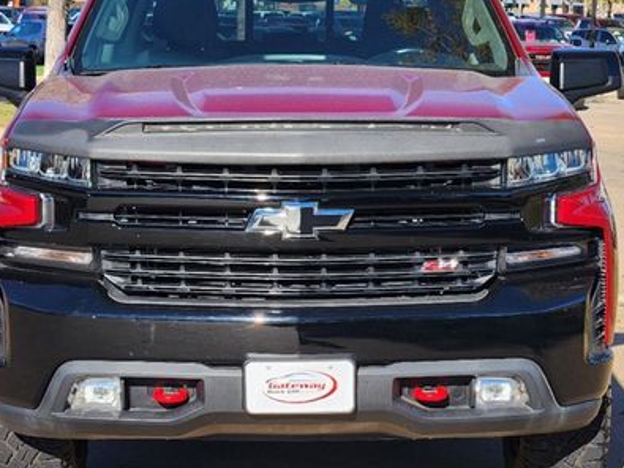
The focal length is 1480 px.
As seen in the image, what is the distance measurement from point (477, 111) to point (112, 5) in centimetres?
195

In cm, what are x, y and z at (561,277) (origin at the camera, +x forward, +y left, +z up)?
(456, -76, -13)

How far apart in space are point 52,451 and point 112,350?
0.79 m

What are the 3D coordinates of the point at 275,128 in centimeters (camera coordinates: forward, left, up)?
(445, 11, 32)

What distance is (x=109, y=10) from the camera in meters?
5.95

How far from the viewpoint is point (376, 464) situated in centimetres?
585

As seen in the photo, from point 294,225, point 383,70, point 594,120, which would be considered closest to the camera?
point 294,225

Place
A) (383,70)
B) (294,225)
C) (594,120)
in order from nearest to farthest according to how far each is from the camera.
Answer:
(294,225)
(383,70)
(594,120)

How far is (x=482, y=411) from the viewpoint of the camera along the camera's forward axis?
452 centimetres

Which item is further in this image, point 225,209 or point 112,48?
point 112,48

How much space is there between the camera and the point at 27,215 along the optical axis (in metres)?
4.54

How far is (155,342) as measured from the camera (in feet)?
14.4

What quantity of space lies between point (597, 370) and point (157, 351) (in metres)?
1.40

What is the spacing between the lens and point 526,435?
4.93m

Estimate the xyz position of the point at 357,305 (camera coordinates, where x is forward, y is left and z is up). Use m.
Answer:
(4.43, -0.14, -0.21)

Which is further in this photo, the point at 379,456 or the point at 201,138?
the point at 379,456

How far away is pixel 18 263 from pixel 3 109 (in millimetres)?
19614

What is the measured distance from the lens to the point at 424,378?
4.44 m

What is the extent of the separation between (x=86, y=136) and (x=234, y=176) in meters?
0.48

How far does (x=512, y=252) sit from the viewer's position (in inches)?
178

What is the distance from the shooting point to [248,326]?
14.3ft

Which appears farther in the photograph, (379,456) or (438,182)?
(379,456)

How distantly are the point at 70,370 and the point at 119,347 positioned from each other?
0.59ft
